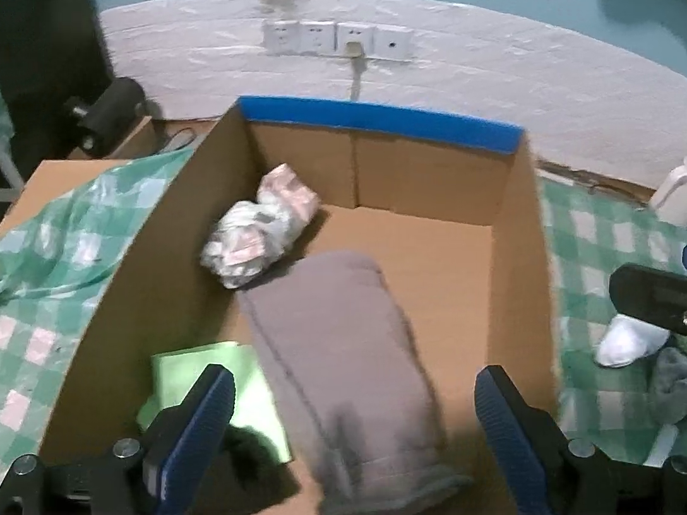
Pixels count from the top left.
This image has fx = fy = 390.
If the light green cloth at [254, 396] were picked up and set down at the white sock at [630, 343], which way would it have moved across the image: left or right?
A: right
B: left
A: right
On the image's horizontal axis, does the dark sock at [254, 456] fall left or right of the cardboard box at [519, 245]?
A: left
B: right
A: left
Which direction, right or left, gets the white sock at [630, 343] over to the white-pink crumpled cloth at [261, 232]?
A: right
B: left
B: left
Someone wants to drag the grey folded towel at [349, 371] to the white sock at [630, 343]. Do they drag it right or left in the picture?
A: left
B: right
B: right
